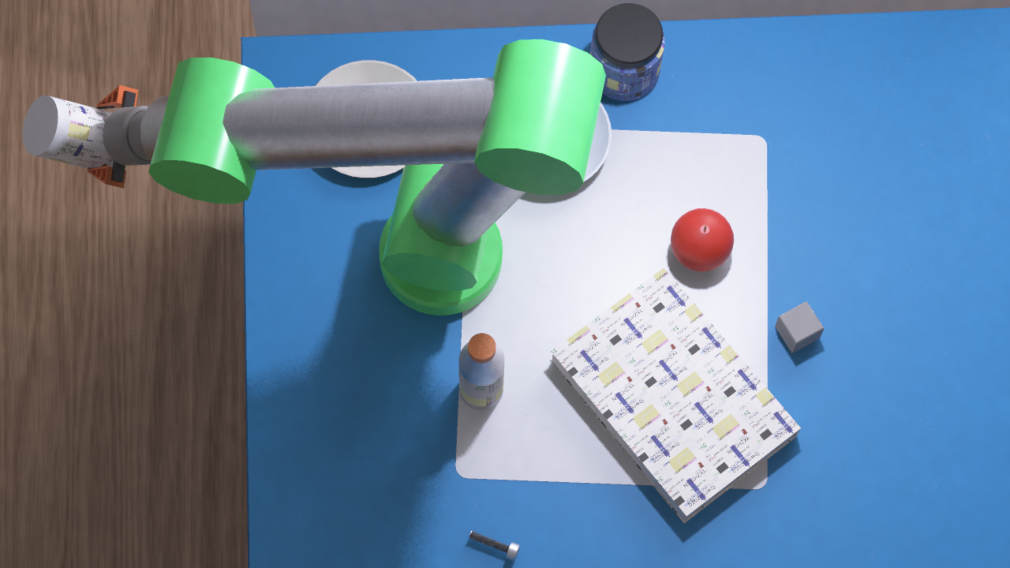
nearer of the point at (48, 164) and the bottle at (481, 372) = the bottle at (481, 372)
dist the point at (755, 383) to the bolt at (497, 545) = 34 cm
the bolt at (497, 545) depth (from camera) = 266 cm
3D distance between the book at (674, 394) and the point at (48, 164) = 133 cm
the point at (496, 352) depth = 261 cm
